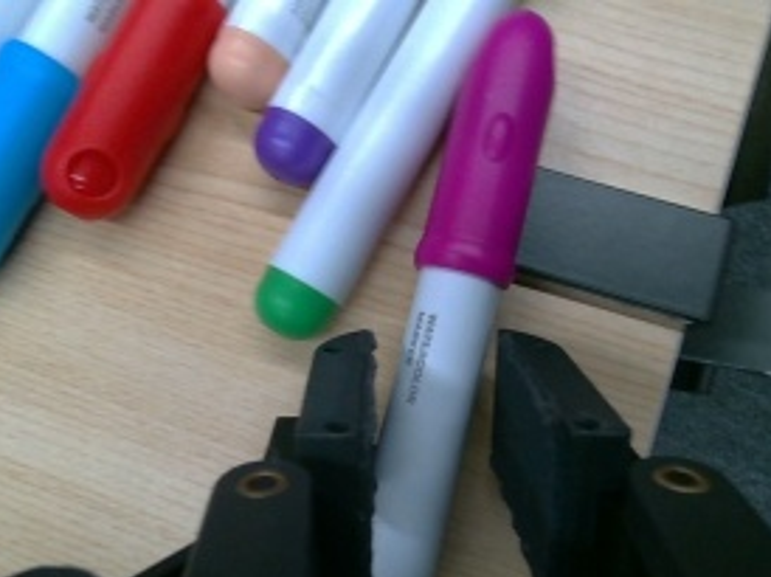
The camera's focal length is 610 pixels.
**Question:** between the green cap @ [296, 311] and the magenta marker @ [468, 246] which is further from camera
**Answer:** the green cap

